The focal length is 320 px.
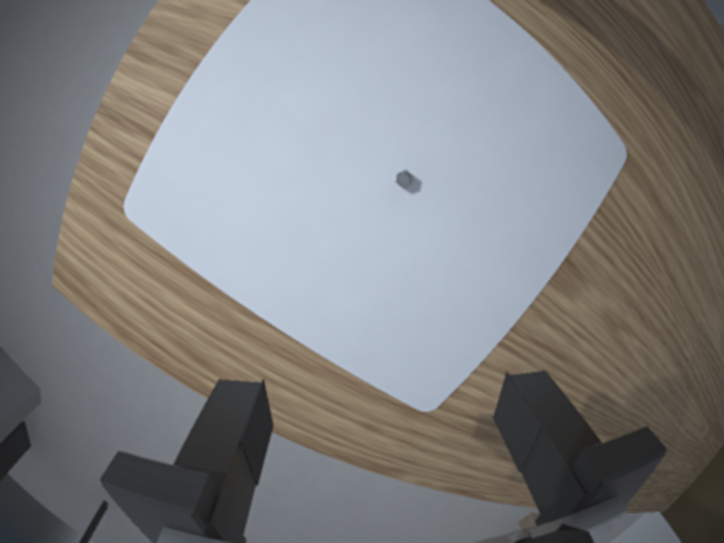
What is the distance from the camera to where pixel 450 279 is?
0.658 ft

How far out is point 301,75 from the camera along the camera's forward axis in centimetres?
16.2

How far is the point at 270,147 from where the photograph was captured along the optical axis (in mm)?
174

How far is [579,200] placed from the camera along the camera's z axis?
0.616 feet

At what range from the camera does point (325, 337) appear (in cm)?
20.9

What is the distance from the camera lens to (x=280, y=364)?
0.21 meters

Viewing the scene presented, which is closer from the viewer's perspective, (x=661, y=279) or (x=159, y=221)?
(x=159, y=221)

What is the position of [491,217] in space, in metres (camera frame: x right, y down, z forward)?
(0.081, -0.034, 0.190)

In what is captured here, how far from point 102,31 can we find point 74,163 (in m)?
0.52

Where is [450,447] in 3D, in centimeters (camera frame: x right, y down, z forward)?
(7.7, 15.4, 24.6)

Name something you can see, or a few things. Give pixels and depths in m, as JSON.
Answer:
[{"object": "nut", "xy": [410, 177], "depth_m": 0.178}]

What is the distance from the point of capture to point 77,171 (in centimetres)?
16.8

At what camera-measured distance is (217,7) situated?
0.14m

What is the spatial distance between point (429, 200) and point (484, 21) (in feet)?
0.42

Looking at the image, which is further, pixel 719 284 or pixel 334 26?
pixel 719 284

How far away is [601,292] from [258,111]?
28.1 centimetres

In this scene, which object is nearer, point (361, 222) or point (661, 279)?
point (361, 222)

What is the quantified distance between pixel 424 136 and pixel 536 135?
77mm
